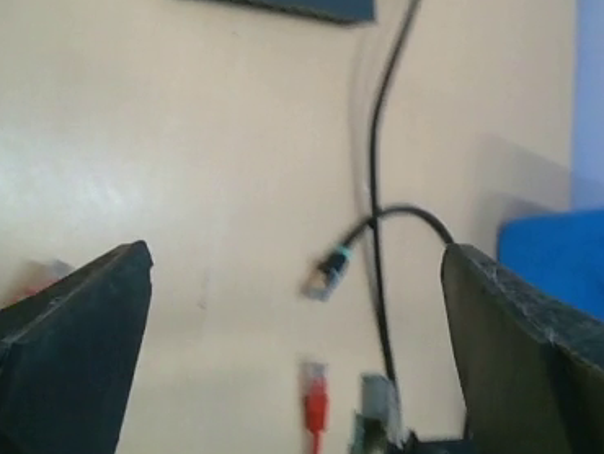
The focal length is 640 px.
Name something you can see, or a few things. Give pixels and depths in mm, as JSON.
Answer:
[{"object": "held plug", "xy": [379, 427], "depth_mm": 153}]

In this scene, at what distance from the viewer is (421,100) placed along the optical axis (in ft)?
1.68

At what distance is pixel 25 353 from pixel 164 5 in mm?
259

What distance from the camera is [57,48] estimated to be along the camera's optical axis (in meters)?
0.27

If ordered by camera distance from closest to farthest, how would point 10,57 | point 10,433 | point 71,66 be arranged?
1. point 10,433
2. point 10,57
3. point 71,66

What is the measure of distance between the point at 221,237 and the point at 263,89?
9.2 cm

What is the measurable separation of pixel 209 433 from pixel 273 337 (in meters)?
0.07

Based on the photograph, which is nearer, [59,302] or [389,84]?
[59,302]

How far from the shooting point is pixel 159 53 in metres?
0.32

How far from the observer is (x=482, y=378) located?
123mm

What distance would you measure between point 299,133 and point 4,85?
0.604 ft

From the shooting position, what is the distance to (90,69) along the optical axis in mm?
287

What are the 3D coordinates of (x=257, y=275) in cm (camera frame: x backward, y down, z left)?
(-37.4, 2.7, 2.6)

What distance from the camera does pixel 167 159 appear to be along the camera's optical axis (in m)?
0.32

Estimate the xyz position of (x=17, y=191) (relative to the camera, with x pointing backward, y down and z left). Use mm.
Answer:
(-265, -15, 117)

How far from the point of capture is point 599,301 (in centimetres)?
53.7

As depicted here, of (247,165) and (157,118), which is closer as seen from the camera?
(157,118)

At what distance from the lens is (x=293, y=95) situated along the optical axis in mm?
393
